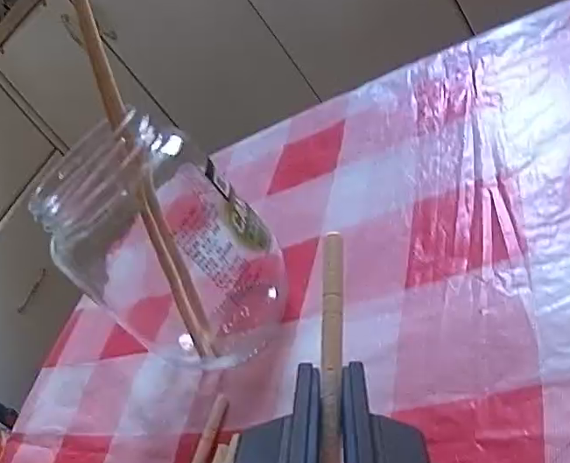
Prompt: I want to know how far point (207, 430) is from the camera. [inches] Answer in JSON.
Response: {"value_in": 9.1}

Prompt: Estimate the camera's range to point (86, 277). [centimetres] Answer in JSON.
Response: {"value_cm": 22.4}

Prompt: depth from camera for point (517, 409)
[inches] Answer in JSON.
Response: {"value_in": 5.9}

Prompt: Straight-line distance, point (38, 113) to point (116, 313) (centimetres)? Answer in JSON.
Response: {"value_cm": 138.2}

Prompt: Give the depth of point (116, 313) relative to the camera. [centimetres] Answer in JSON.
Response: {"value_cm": 23.6}

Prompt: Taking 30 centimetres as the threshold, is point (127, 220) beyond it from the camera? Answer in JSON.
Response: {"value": false}

